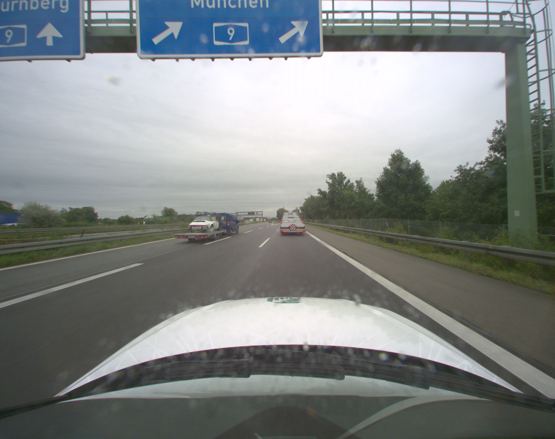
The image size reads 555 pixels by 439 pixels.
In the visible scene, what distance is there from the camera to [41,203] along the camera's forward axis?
24.8 m

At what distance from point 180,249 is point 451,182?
21.9 meters

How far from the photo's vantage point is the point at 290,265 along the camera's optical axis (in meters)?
6.83

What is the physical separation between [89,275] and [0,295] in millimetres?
1492

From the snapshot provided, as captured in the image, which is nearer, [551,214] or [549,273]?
[549,273]

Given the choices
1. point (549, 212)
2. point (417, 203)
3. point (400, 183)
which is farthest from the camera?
point (400, 183)

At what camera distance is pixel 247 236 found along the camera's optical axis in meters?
18.7

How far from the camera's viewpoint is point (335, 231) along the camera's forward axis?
23535 millimetres

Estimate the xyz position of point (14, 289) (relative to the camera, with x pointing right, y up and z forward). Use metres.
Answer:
(-5.92, -1.56, 4.61)

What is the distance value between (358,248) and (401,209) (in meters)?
22.0

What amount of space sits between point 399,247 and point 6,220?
5671 centimetres

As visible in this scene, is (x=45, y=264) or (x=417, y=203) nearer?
(x=45, y=264)

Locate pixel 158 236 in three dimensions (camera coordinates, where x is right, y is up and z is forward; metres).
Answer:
(-9.85, -1.48, 16.71)

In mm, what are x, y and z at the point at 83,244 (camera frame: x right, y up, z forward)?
(-9948, -1291, 10439)

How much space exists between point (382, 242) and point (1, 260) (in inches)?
633

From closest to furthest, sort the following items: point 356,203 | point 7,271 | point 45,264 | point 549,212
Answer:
point 7,271
point 45,264
point 549,212
point 356,203

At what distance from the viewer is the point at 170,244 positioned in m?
13.0

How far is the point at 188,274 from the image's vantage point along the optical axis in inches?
229

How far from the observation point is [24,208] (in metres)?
23.5

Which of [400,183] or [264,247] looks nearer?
[264,247]

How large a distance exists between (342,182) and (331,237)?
30665 mm

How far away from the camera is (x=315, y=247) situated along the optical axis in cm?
1109

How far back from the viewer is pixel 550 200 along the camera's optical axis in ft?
32.1
